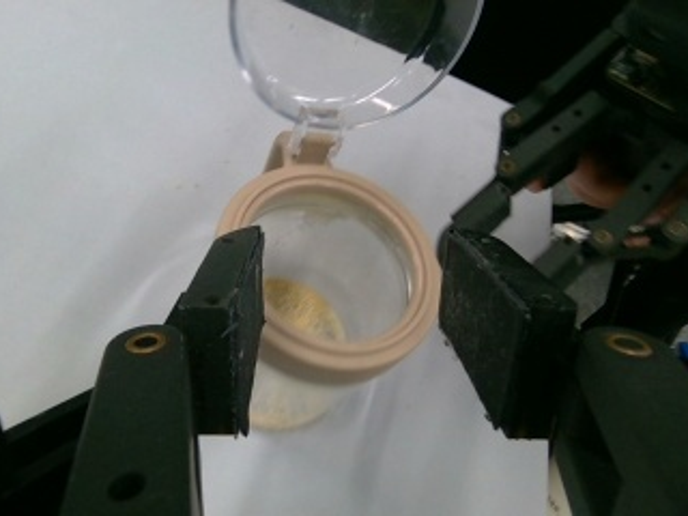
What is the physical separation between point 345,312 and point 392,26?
0.149 metres

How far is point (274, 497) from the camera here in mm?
201

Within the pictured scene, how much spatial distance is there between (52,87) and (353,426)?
0.261m

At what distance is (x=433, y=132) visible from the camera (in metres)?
0.361

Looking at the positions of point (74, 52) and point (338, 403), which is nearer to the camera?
point (338, 403)

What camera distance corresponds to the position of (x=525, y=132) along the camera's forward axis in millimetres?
209

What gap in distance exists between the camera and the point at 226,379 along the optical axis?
0.075 meters

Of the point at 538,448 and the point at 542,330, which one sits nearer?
the point at 542,330

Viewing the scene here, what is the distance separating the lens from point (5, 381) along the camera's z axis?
0.185 m

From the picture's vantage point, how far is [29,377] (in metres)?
0.189

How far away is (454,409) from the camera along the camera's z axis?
254mm

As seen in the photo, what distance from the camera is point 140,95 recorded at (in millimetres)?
286

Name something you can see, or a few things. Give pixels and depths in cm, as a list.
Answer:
- lid (351, 54): 16.1 cm

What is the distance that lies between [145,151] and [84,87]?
61mm

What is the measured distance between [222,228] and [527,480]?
0.687 ft

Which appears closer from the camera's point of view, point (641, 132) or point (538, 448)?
point (641, 132)

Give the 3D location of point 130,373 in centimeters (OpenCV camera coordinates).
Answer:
(-3.0, 1.6, 6.3)

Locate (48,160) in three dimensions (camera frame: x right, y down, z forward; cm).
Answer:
(-16.2, -5.4, 24.2)
